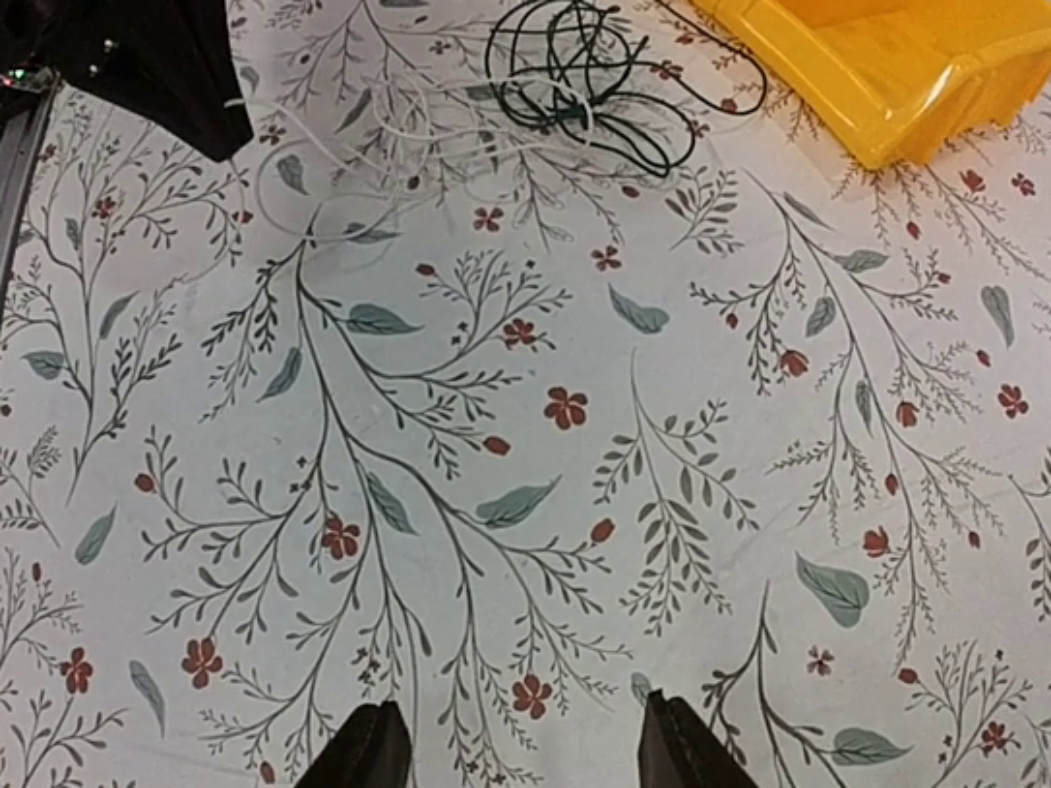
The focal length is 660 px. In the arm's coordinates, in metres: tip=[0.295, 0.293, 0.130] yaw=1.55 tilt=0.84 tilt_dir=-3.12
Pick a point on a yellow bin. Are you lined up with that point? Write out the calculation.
Yellow bin: at (914, 37)
Spot straight below the gripper: (534, 692)
Offset right in the picture ≈ 0.254 m
Offset up in the picture ≈ 0.337 m
Picture right, in the arm's axes = (cos(yaw), sin(yaw)) = (cos(1.55), sin(1.55)) = (0.021, 1.000)
Picture up, in the arm's axes = (-sin(yaw), cos(yaw)) = (-1.000, 0.021)
Move = offset right × picture right + offset up × picture up = 0.254 × (0.021, 1.000) + 0.337 × (-1.000, 0.021) = (-0.332, 0.261) m
Target = tip + move = (0.295, 0.293) + (-0.332, 0.261) = (-0.037, 0.554) m
Distance to move = √((-0.332)² + 0.261²) = 0.422 m
Lined up (within 0.02 m)? 0.422 ≥ 0.02, so no
